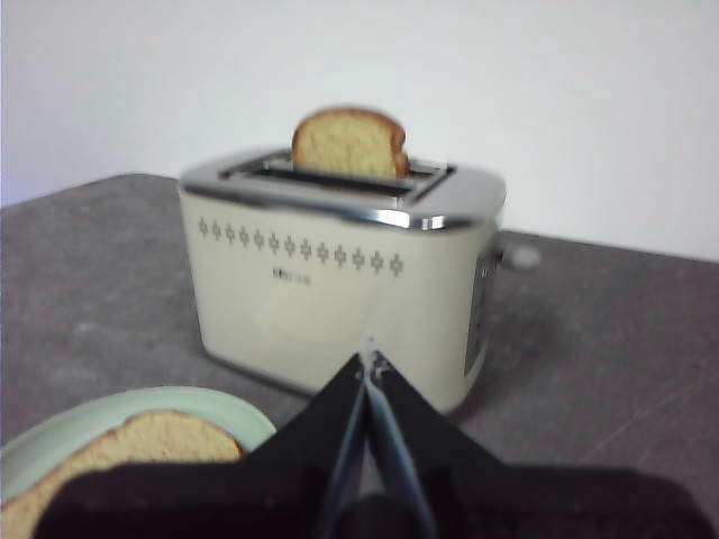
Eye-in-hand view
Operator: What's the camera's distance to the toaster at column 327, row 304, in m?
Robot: 0.366 m.
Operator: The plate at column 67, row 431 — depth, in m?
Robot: It's about 0.363 m away.
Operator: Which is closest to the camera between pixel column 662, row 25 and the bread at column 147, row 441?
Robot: The bread at column 147, row 441, it seems.
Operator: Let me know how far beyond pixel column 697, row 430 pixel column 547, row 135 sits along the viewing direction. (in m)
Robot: 0.304 m farther.
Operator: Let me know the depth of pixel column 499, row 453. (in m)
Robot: About 0.376 m.
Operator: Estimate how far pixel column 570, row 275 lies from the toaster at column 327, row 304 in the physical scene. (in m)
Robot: About 0.401 m, straight-line.
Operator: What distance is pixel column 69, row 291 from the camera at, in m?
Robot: Maybe 0.593 m.
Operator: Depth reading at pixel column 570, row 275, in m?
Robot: Depth: 0.647 m.
